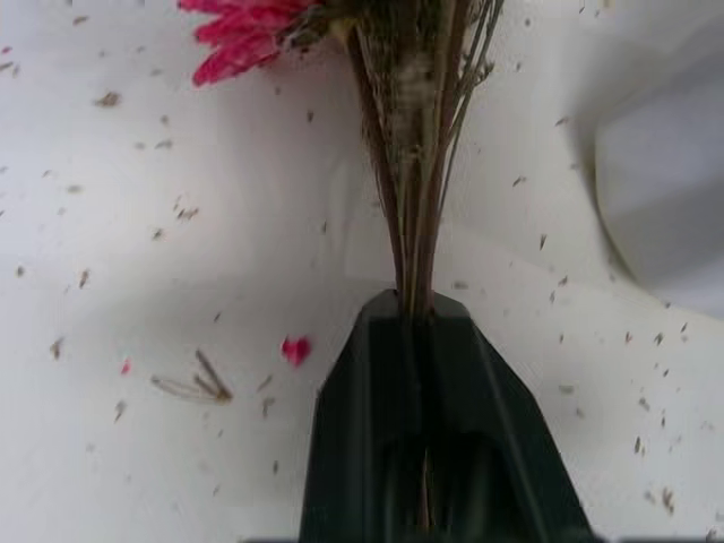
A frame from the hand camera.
crumb-strewn table position in the image: (147, 272)
